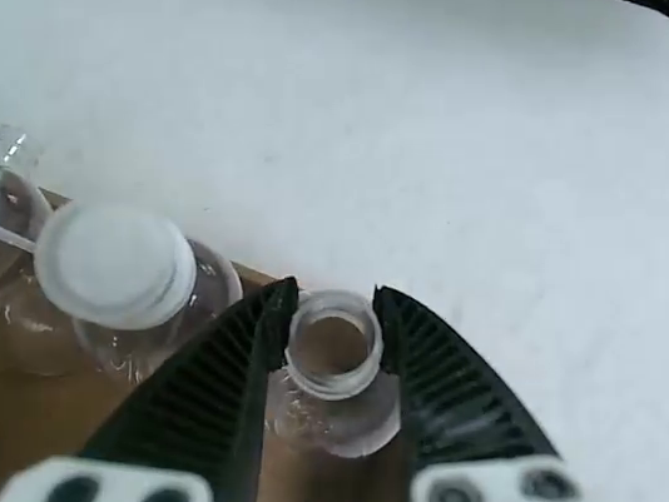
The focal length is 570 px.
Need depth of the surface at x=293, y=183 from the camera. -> 0.267 m
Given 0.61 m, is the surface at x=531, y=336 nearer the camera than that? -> Yes
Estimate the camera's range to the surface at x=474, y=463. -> 0.083 m
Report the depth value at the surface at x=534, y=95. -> 0.303 m
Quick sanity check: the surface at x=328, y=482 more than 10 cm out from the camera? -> Yes
